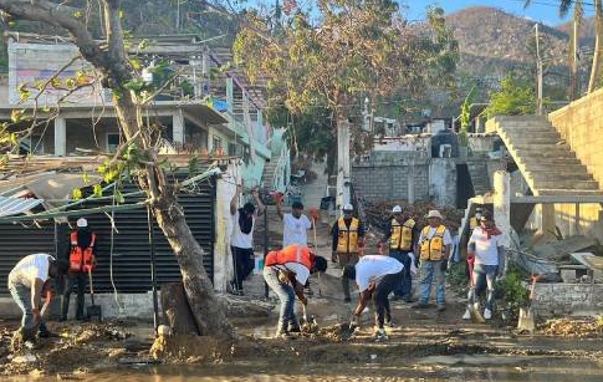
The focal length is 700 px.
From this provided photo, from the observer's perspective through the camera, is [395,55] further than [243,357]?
Yes

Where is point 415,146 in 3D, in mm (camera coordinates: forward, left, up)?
(36211, -5941, 2334)

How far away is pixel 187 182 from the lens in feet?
27.1

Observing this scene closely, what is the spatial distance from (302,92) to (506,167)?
7205 mm

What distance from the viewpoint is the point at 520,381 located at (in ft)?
23.8

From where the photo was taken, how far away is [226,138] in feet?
83.7

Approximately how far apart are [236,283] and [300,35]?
1188 cm

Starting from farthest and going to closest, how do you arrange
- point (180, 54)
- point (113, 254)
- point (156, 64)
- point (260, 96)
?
1. point (260, 96)
2. point (180, 54)
3. point (113, 254)
4. point (156, 64)

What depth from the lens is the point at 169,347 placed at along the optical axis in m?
8.46

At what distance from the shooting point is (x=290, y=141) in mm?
33266

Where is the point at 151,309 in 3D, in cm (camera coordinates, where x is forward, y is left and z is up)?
(1129, 244, -191)

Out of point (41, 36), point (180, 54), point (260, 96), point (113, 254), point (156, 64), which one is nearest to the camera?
point (156, 64)

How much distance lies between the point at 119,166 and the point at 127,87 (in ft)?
3.18

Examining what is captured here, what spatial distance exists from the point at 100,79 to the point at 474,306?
20.4 feet

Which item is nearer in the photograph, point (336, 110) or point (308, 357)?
point (308, 357)

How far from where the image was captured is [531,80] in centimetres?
4913

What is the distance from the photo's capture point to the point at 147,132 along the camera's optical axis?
8257mm

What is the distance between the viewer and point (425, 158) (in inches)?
1182

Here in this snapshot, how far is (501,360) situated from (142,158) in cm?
474

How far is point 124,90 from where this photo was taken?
7885 millimetres

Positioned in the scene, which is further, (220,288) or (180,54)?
(180,54)

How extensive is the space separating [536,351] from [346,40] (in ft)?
52.0

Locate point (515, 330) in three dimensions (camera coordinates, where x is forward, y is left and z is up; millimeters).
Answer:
(9745, -2967, -1931)
